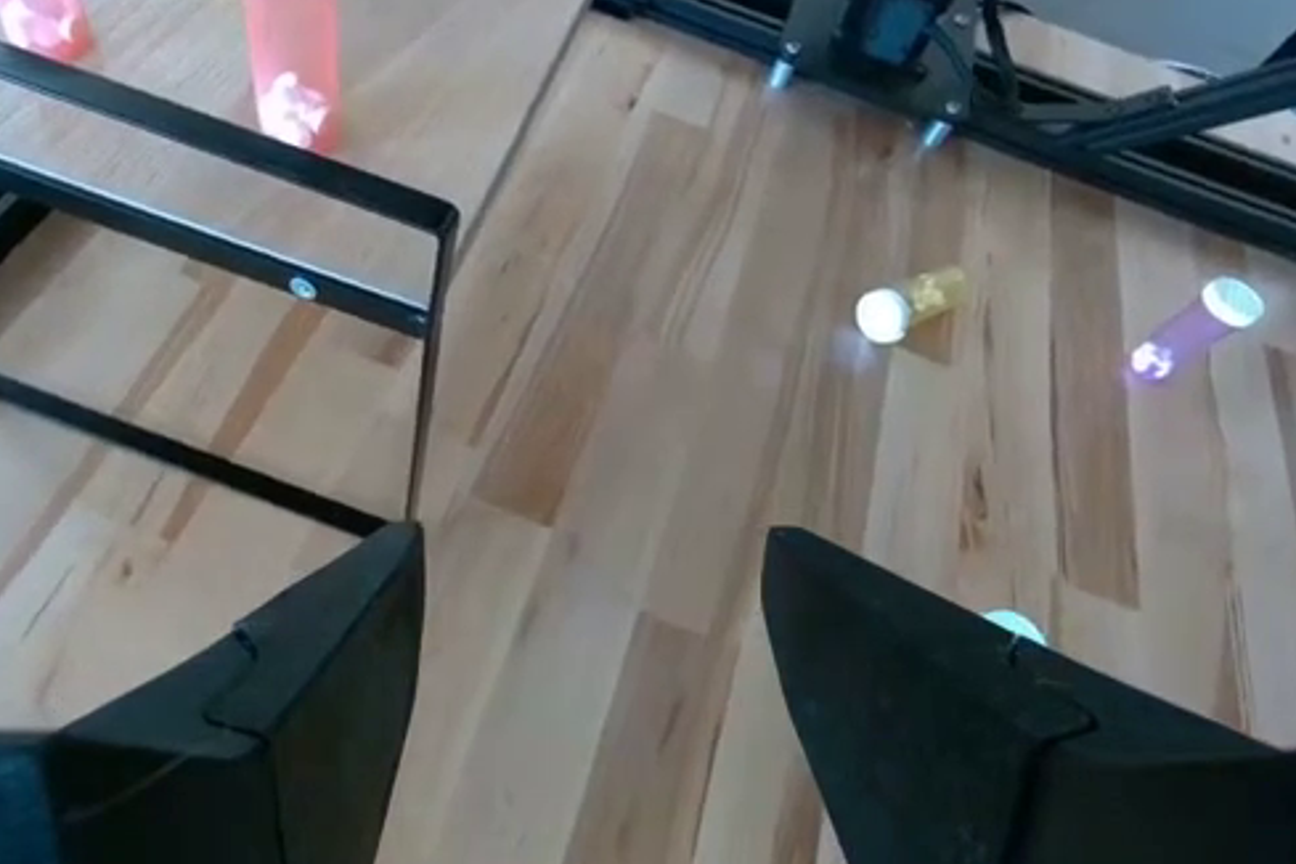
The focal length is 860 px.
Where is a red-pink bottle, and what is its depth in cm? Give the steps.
Location: (276, 17)
Edge pixels: (250, 43), (337, 43)
Size in pixels = 337 - 250 = 87 px
Physical size: about 2.2 cm
Depth = focal length * physical size / size in pixels = 860 * 2.2 / 87 = 21.7 cm
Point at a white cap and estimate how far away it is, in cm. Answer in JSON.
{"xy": [883, 308], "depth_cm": 43.7}
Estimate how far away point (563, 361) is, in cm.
40.8
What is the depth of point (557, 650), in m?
0.33
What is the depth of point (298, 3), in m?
0.21
